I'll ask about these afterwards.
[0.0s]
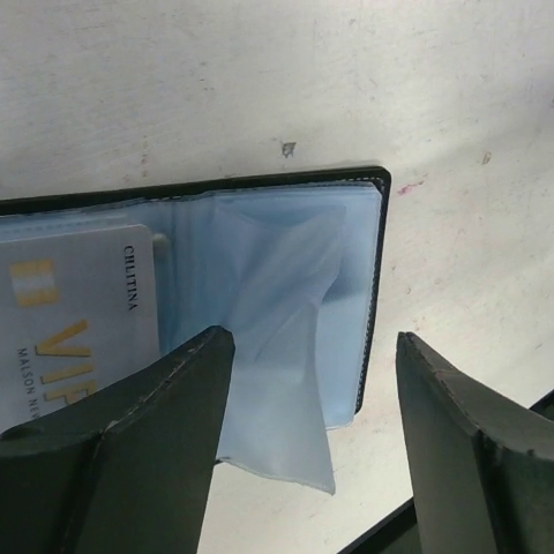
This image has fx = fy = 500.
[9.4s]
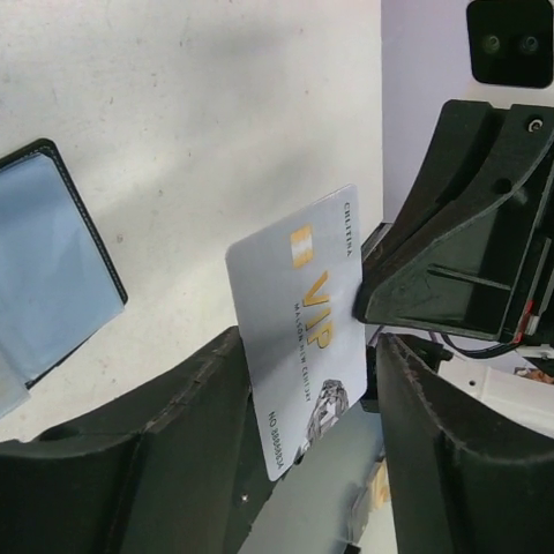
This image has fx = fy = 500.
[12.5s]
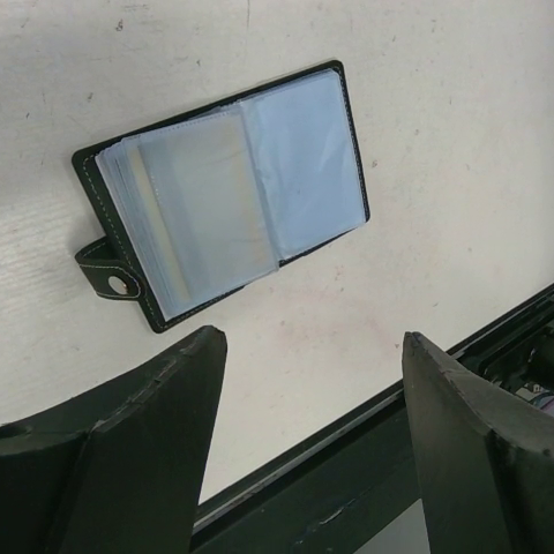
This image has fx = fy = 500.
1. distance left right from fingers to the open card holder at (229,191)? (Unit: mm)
left: 49 mm
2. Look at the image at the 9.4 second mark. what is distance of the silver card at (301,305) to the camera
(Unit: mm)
around 150 mm
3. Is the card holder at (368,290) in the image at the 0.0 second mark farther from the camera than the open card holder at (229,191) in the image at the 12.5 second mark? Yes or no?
no
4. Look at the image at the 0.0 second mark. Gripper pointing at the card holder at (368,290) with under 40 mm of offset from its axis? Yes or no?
yes
